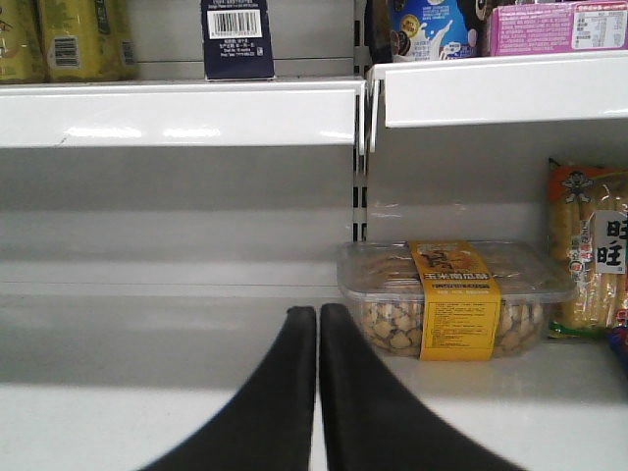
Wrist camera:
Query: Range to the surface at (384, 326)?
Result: 20.2 in
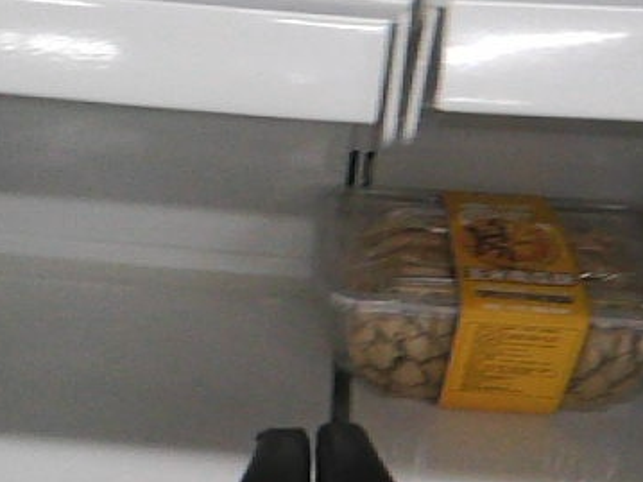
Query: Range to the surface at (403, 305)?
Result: 19.9 in
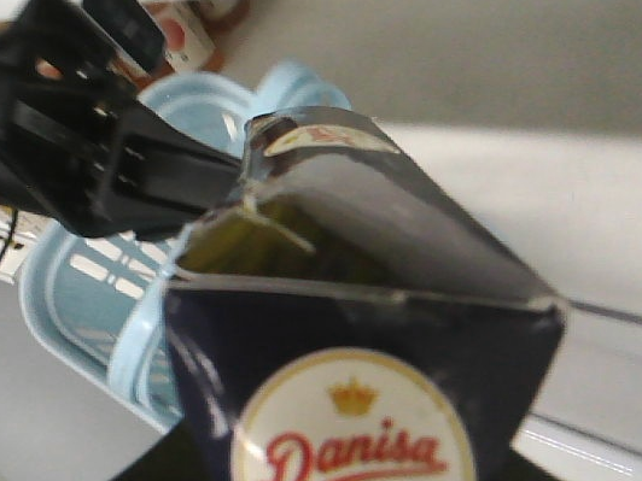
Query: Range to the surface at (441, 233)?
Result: 3.1 in
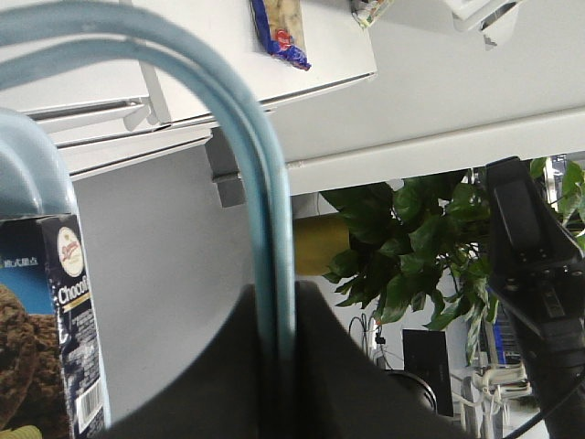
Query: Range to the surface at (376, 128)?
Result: 51.5 in
